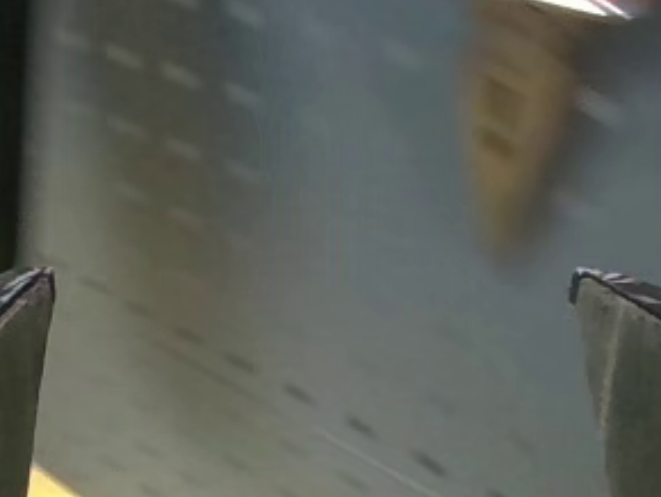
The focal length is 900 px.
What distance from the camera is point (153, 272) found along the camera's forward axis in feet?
1.06

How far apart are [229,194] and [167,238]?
4.0 cm

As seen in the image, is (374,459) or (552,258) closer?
(552,258)

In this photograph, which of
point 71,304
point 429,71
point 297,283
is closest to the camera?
point 429,71

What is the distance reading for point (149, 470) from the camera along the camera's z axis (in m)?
0.38

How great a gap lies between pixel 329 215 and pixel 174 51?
2.77 inches

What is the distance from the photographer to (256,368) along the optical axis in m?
0.30

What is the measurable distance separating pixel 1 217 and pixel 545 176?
0.13 metres

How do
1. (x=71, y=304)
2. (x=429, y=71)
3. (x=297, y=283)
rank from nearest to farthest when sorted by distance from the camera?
1. (x=429, y=71)
2. (x=297, y=283)
3. (x=71, y=304)

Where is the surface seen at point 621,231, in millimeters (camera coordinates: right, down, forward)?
(65, -4, 209)

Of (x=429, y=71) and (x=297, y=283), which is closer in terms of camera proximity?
(x=429, y=71)

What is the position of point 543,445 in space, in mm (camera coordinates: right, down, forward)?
(56, 52, 244)

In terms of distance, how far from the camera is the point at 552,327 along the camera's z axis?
229mm

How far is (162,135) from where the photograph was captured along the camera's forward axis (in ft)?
0.95

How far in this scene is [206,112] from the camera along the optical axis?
274mm

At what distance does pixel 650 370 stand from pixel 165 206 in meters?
0.22

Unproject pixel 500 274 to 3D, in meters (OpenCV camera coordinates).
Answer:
(0.042, 0.007, 0.232)

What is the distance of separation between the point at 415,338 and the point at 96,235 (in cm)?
13.9

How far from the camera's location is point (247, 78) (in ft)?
0.85

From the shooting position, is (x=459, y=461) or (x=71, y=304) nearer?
(x=459, y=461)

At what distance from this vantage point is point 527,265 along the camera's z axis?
226 mm

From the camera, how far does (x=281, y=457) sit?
315mm
